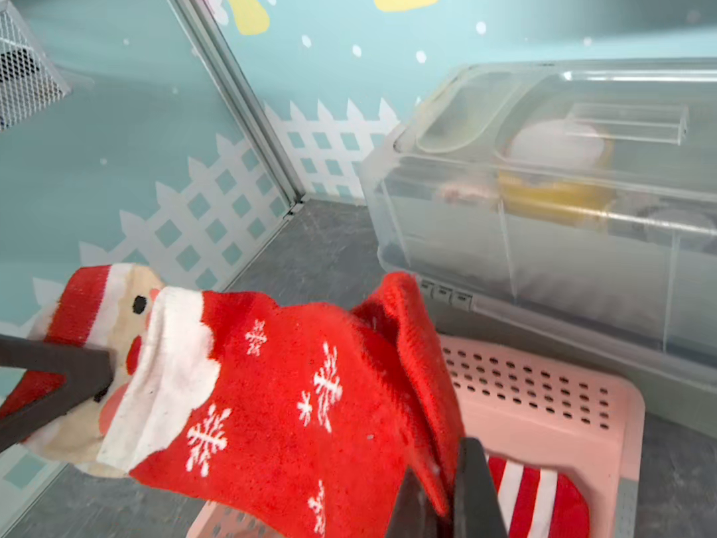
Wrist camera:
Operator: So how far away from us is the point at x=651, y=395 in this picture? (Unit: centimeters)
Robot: 32.5
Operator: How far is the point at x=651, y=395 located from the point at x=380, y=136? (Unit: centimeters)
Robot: 48.6
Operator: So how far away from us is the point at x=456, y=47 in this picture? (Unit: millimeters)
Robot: 498
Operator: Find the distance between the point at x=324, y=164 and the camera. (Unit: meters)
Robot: 0.790
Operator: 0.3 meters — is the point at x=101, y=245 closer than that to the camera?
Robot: No.
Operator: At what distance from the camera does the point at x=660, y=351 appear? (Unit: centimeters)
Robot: 27.8
